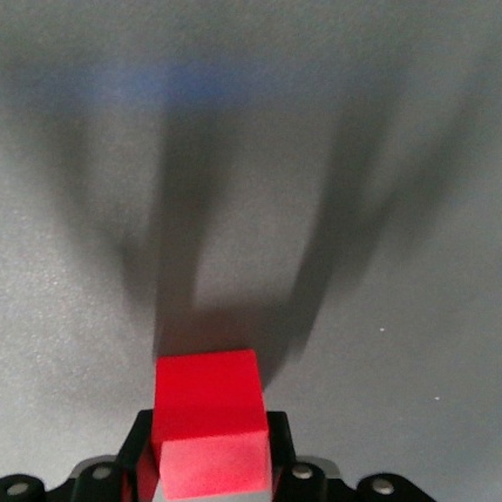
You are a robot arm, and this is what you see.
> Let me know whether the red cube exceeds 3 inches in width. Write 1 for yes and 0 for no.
0
